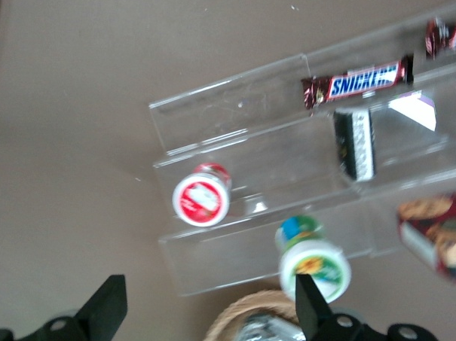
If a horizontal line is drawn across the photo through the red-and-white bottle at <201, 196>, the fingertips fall below it.
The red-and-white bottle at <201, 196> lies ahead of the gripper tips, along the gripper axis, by 14.5 centimeters.
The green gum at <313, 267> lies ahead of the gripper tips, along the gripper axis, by 8.4 centimeters.
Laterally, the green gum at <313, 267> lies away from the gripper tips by 7.9 centimeters right.
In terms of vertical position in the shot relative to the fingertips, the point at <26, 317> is further down.
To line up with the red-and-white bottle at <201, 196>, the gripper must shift left.
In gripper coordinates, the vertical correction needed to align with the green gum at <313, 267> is 3.3 centimeters down.
